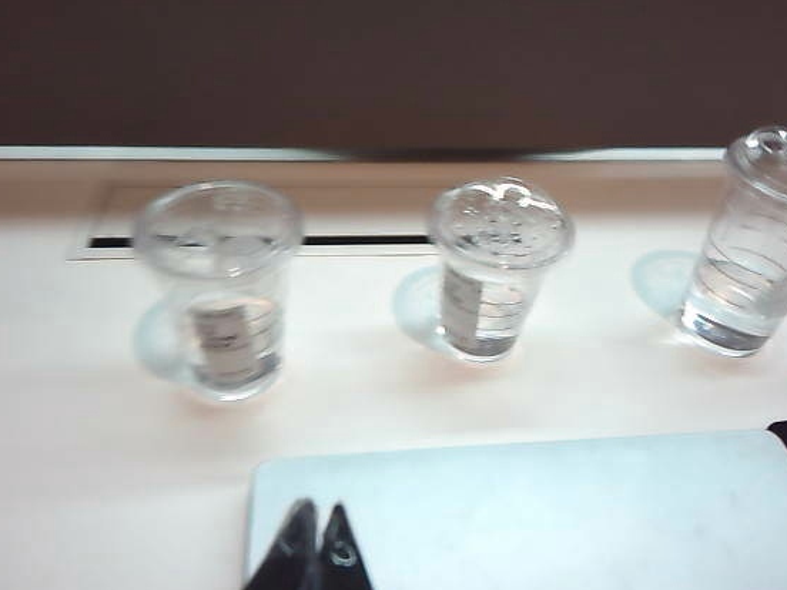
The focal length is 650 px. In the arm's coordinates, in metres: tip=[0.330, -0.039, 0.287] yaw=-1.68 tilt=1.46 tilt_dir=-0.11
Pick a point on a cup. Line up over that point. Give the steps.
Cup: at (764, 252)
Going straight down, the gripper lands: below the picture
Offset right in the picture ≈ 0.258 m
Offset up in the picture ≈ 0.301 m
Picture right, in the arm's axes = (cos(yaw), sin(yaw)) = (cos(-1.68), sin(-1.68)) = (-0.109, -0.994)
Picture up, in the arm's axes = (-sin(yaw), cos(yaw)) = (0.994, -0.109)
Move = offset right * picture right + offset up * picture up = 0.258 * (-0.109, -0.994) + 0.301 * (0.994, -0.109) = (0.271, -0.289) m
Target = tip + move = (0.330, -0.039) + (0.271, -0.289) = (0.601, -0.328) m
Length of the move = sqrt(0.271^2 + (-0.289)^2) = 0.396 m
Already lined up (within 0.02 m)? 0.396 >= 0.02, so no
